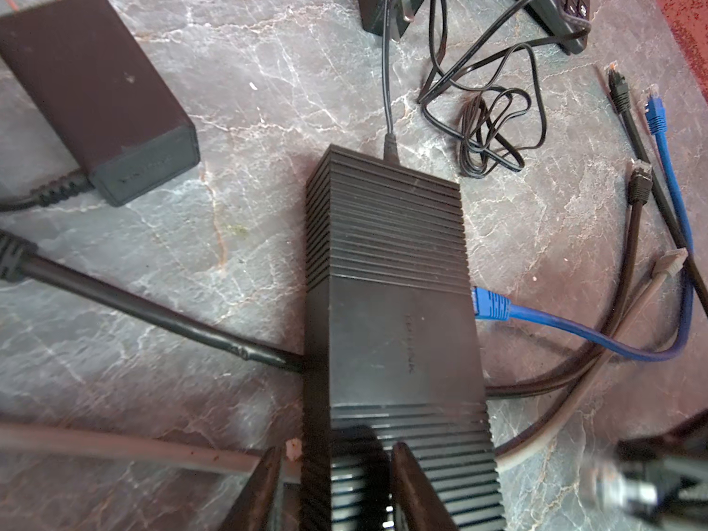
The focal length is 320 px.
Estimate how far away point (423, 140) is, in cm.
18.6
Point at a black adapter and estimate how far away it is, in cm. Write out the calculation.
Pixel: (64, 44)
Edge pixels: (50, 122), (144, 55)
Size in the image = √((144 − 50)² + (122 − 55)²) = 115 px
True size ≈ 3.4 cm
Depth = focal length × true size / size in the image = 320 × 3.4 / 115 = 9.5 cm
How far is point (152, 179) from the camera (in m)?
0.11
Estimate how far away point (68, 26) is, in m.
0.10
